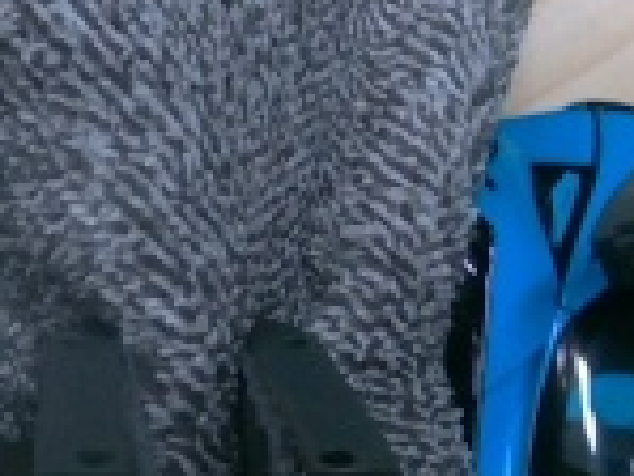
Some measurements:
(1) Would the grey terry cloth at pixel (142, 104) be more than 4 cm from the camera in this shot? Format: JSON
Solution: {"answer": true}
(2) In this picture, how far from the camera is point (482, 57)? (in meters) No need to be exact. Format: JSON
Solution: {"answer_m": 0.11}
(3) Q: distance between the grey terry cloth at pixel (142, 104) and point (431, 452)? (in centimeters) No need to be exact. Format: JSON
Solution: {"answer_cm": 5}
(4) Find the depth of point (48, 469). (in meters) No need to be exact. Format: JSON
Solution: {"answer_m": 0.07}
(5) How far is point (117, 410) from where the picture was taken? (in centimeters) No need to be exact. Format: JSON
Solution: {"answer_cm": 7}
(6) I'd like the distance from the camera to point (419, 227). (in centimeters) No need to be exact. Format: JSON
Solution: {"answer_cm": 10}
